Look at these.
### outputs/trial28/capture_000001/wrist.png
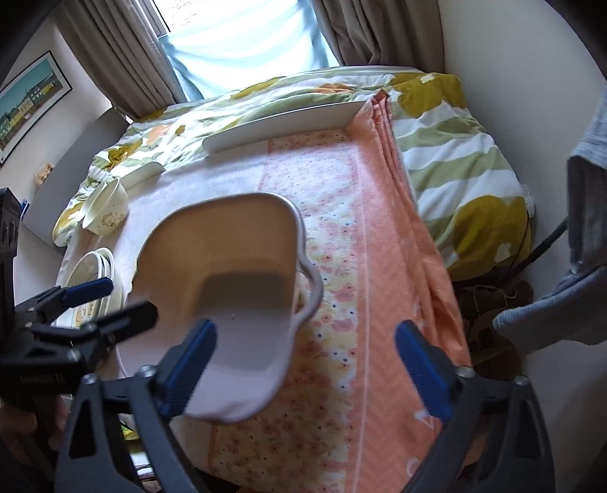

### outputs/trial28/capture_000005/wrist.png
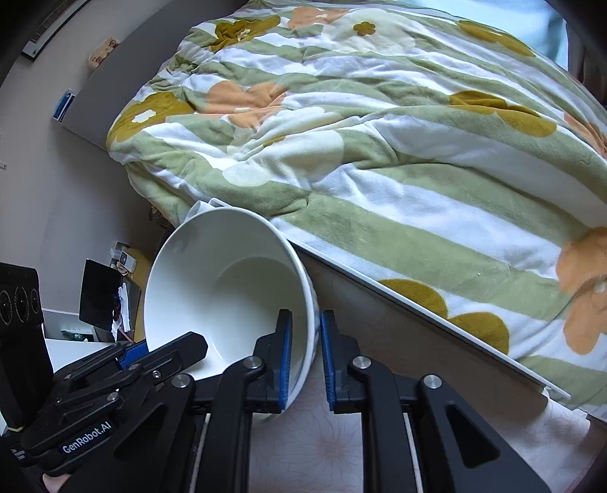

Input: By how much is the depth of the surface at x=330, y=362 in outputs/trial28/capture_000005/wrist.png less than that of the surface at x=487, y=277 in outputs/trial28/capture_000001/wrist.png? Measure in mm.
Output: 363
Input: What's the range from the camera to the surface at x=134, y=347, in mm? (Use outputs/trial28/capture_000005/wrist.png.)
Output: 119
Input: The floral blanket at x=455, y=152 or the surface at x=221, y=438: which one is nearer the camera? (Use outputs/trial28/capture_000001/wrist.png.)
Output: surface at x=221, y=438
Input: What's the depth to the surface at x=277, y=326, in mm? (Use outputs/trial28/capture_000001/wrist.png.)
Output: 169
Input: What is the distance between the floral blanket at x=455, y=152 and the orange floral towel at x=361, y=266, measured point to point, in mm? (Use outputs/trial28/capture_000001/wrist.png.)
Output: 461
